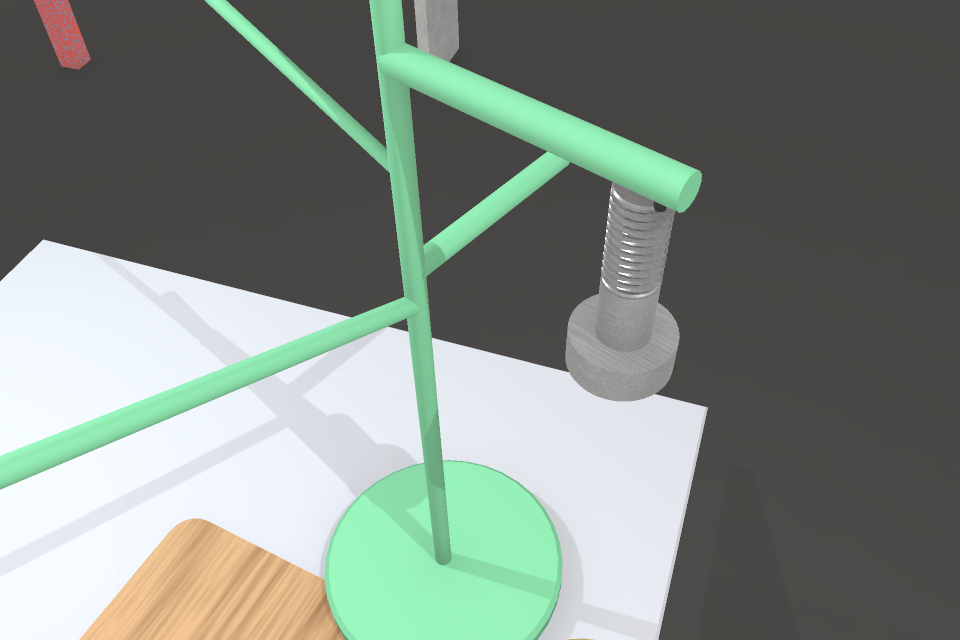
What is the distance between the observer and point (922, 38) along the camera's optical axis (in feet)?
7.86

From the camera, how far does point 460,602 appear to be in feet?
1.72

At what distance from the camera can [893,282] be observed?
1753mm

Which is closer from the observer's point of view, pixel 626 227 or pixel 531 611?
pixel 626 227

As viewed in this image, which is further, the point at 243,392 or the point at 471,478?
the point at 243,392

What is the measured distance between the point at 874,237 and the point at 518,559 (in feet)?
5.16

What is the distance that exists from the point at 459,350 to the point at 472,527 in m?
0.17

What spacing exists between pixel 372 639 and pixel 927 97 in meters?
2.21

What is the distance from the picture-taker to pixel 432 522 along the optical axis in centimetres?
50.5

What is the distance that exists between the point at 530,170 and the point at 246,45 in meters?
2.27

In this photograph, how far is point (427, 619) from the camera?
516mm

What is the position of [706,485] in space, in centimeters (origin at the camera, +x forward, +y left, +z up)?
(143.9, -37.7, -27.5)

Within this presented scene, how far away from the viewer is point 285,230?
189.7cm

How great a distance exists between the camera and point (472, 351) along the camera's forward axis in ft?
2.23

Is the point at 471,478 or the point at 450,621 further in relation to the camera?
the point at 471,478

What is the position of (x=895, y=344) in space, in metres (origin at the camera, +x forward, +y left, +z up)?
(1.640, -0.788, -0.046)

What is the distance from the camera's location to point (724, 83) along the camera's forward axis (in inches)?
89.02
